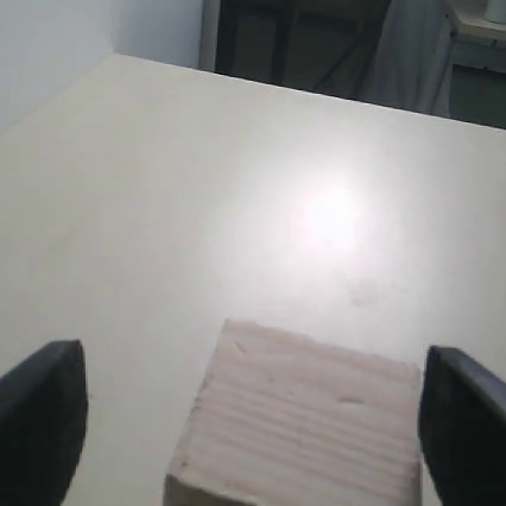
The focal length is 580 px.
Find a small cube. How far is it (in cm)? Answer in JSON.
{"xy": [299, 447], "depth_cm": 11.4}
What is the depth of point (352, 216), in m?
0.575
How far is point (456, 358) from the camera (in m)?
0.109
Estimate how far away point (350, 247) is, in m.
0.531
